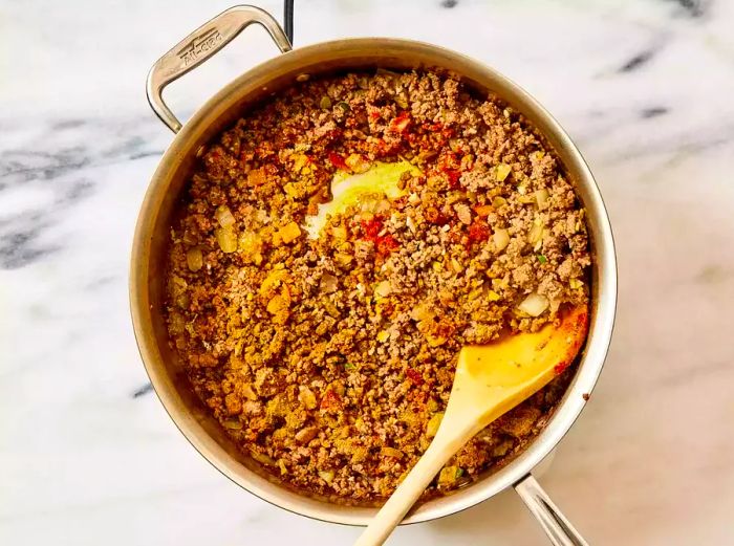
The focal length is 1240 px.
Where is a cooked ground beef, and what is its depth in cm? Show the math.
Position in the image: (368, 275)
Edge pixels: (236, 441), (503, 105)
Size in pixels = sqrt((503 - 236)^2 + (441 - 105)^2) = 429 px
Real size: about 26.4 cm
Depth = focal length * real size / size in pixels = 1240 * 26.4 / 429 = 76.3 cm
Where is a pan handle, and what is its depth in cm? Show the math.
Position in the image: (203, 51)
Edge pixels: (148, 94), (263, 11)
Size in pixels = sqrt((263 - 148)^2 + (94 - 11)^2) = 142 px
Real size: about 8.5 cm
Depth = focal length * real size / size in pixels = 1240 * 8.5 / 142 = 74.2 cm
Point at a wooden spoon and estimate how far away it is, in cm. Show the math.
Position in the image: (484, 401)
Edge pixels: (354, 544), (577, 307)
Size in pixels = sqrt((577 - 354)^2 + (544 - 307)^2) = 325 px
Real size: about 19.3 cm
Depth = focal length * real size / size in pixels = 1240 * 19.3 / 325 = 73.6 cm
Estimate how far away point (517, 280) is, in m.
0.738
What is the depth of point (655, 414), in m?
0.805
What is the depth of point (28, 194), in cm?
82.6
